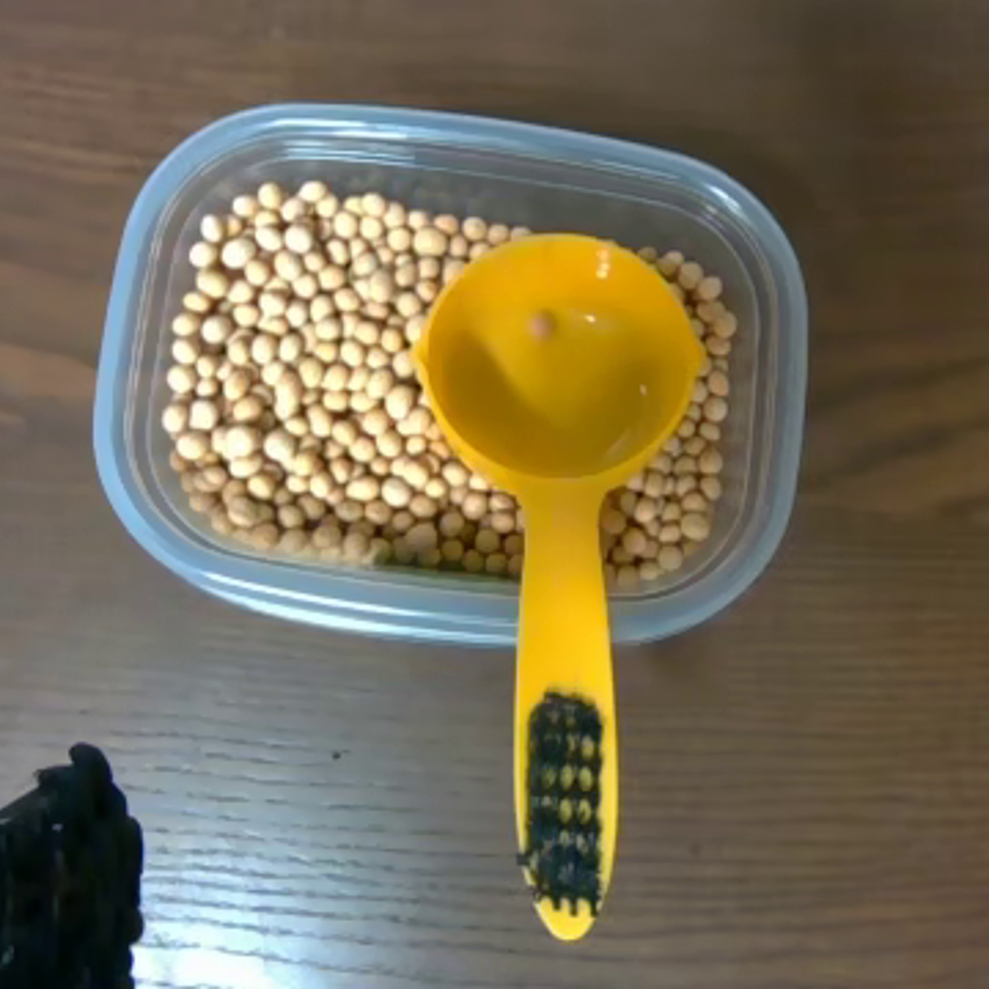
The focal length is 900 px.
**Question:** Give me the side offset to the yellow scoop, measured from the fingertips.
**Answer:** 0.4 centimeters right, more or less.

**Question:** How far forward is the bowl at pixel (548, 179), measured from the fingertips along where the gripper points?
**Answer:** Estimated 16.1 centimeters.

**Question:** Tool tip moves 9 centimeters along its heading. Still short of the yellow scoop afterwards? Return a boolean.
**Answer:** true

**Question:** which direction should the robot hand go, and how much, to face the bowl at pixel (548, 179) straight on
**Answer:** Correction is 0.0 centimeters right and 4.9 centimeters up.

